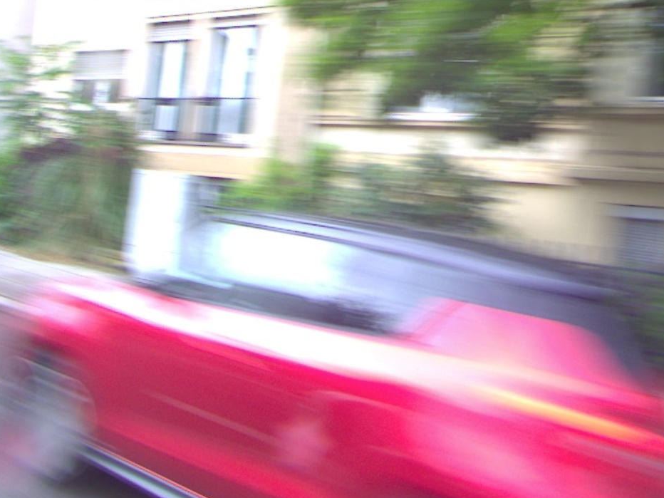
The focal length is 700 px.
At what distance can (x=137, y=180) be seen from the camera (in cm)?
1157

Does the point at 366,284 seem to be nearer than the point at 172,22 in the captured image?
Yes

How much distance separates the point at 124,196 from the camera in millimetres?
11788

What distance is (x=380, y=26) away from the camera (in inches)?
239

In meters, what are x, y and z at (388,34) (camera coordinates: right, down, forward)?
(0.50, -1.82, 6.12)

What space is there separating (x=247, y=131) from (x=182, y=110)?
6.30 ft

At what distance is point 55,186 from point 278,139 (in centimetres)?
360

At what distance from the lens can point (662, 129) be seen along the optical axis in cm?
827

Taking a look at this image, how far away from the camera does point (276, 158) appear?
12.7 meters

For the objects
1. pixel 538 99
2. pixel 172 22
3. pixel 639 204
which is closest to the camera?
pixel 538 99

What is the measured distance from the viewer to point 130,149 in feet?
38.7

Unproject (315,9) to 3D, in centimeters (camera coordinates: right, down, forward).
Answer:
(-15, -212, 648)

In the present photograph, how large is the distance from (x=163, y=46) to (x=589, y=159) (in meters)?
9.66

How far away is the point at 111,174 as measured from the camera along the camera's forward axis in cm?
1188

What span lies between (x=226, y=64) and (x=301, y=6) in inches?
298

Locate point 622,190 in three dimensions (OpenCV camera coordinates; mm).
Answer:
(3694, -704, 8509)

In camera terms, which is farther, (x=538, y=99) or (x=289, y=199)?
(x=289, y=199)

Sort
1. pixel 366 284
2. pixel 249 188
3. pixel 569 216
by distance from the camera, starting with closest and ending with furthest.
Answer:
pixel 366 284 → pixel 569 216 → pixel 249 188

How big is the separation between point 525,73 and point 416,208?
2116 mm

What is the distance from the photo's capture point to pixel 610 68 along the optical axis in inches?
339

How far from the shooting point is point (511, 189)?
10647 mm

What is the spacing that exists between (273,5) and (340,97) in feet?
3.53
